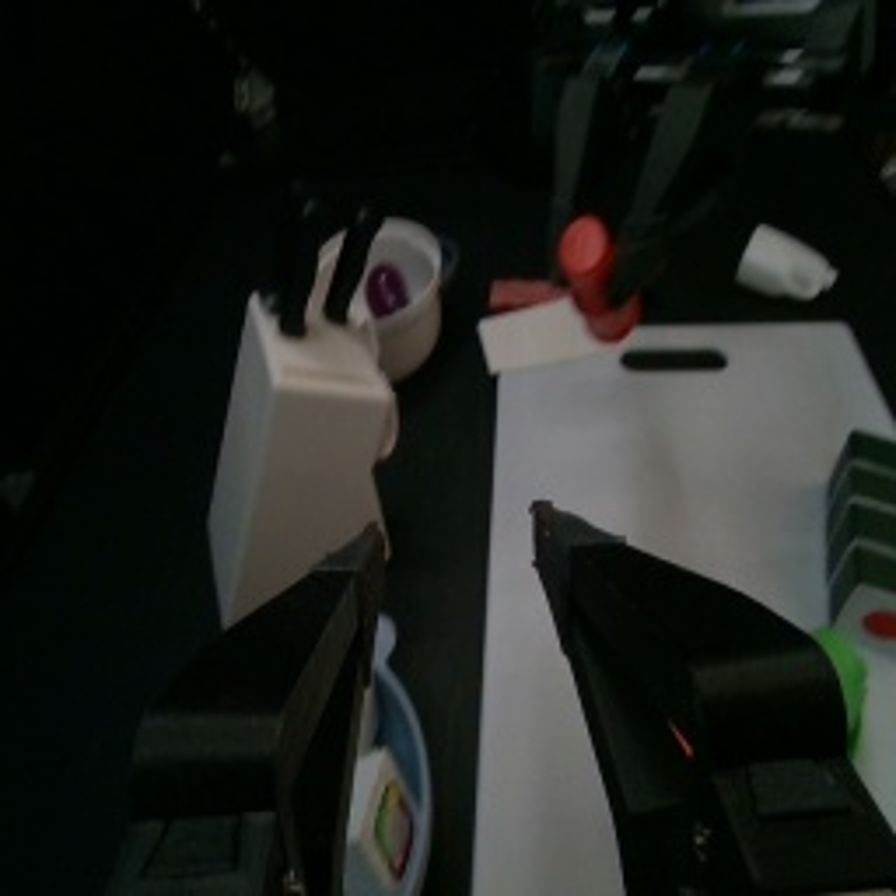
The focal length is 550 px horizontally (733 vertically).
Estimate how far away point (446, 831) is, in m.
0.27
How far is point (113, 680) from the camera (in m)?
0.33
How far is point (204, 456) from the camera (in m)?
0.42
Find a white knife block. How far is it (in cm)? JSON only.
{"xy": [309, 418], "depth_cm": 27.3}
